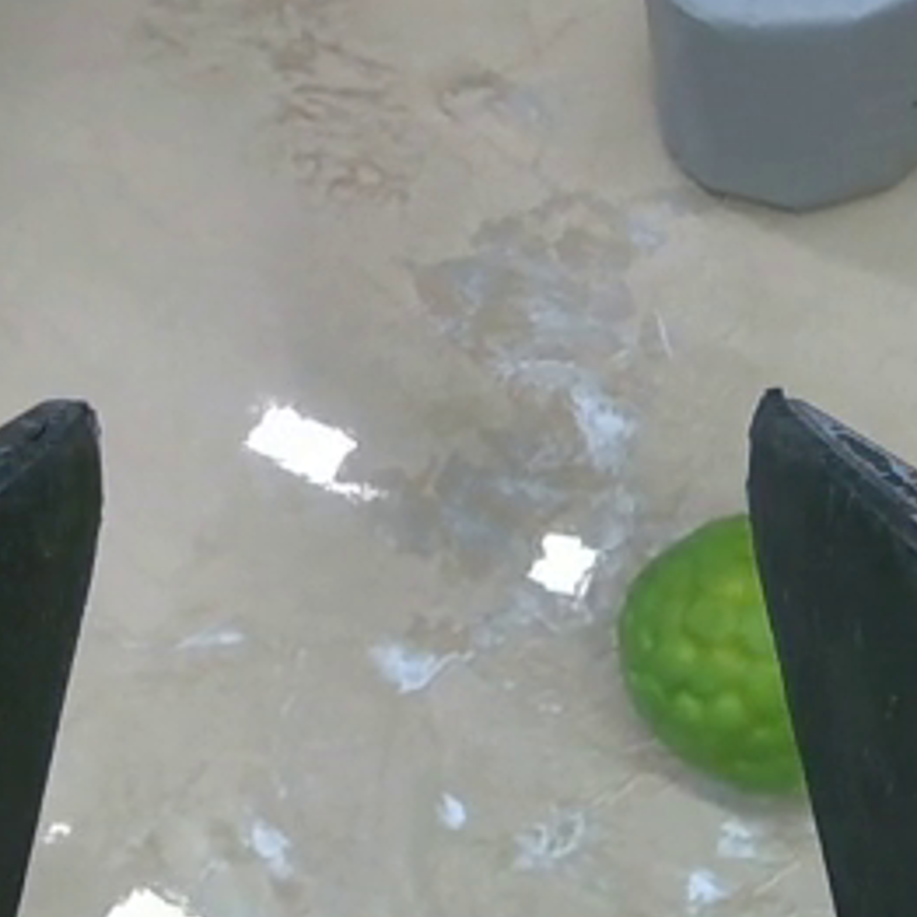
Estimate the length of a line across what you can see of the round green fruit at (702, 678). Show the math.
Actual size: about 6.4 cm
Edge pixels: (673, 543), (725, 782)
Size in the image = sqrt((725 - 673)^2 + (782 - 543)^2) = 245 px
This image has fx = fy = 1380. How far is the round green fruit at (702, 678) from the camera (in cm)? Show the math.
Distance from the camera = focal length * actual size / size in the image = 1380 * 6.4 / 245 = 36.0 cm
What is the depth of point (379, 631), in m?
0.452
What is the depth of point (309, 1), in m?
0.583
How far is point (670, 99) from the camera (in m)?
0.461
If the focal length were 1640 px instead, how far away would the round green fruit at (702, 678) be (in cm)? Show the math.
Distance from the camera = focal length * actual size / size in the image = 1640 * 6.4 / 245 = 42.8 cm
